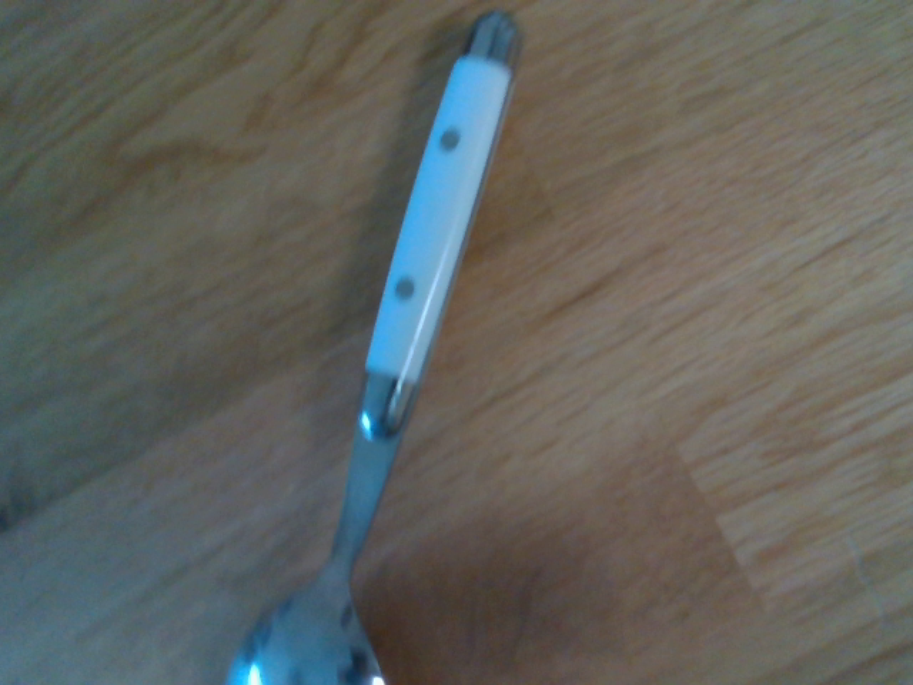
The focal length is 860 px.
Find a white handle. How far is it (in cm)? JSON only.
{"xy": [464, 132], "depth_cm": 19.9}
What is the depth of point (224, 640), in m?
0.21
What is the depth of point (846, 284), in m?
0.20
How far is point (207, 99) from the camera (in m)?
0.23
